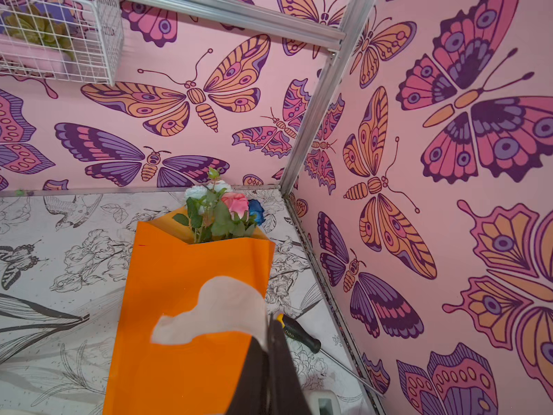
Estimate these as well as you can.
> Taking the surface at (x=472, y=170) as the closer one, how much farther is the surface at (x=132, y=27)?
A. 2.3 inches
B. 1.1 inches
C. 0.5 inches
A
> Say which is more distant from the camera: the surface at (x=530, y=265) or the surface at (x=353, y=285).
A. the surface at (x=530, y=265)
B. the surface at (x=353, y=285)
B
> 40 inches: is the surface at (x=66, y=215) farther than that from the camera?
A. Yes
B. No
B
> How far from the camera would you say the surface at (x=543, y=250) is?
A. 19.0 inches
B. 10.8 inches
C. 6.2 inches
D. 3.5 inches
B
